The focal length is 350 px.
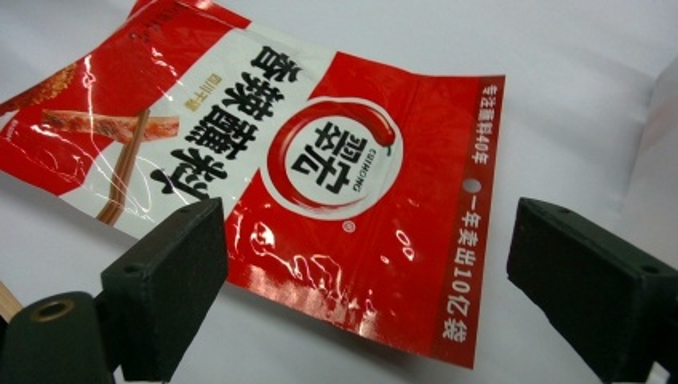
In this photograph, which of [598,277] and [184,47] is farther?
[184,47]

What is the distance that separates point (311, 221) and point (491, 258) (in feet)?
0.272

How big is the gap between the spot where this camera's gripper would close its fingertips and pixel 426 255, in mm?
38

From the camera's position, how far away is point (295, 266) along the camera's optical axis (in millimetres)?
132

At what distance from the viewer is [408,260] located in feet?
0.441

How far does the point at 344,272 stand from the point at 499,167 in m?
0.109

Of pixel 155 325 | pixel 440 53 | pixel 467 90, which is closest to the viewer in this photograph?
pixel 155 325

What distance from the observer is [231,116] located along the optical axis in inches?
6.77

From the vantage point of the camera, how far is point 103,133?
143mm

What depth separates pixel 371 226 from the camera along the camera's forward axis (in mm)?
144

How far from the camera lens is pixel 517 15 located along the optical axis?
26.6 centimetres

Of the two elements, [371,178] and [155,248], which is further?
[371,178]

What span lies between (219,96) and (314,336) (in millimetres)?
123

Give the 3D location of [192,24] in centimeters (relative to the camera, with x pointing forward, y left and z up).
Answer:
(18.7, 7.9, 9.1)

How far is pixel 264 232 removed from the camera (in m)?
0.139

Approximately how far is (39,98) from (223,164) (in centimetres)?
7.8

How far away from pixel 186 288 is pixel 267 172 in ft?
0.293

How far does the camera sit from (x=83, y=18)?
0.211 meters

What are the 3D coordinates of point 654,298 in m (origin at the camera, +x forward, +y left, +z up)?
(0.060, -0.056, -0.018)

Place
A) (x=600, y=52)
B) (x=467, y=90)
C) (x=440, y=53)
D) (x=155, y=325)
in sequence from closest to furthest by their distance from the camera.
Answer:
(x=155, y=325) → (x=467, y=90) → (x=440, y=53) → (x=600, y=52)

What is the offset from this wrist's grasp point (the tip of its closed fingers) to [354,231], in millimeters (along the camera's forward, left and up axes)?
(30, 2, -8)

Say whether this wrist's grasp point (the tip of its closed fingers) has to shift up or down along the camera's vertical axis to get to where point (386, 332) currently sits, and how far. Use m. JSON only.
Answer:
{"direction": "down", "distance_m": 0.039}

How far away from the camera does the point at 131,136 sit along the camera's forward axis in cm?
14.9

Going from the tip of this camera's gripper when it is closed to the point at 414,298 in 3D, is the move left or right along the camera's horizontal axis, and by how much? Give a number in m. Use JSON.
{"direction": "right", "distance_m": 0.019}

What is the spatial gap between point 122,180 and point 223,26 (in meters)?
0.110

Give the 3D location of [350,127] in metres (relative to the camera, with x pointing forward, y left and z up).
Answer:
(0.182, -0.007, 0.034)
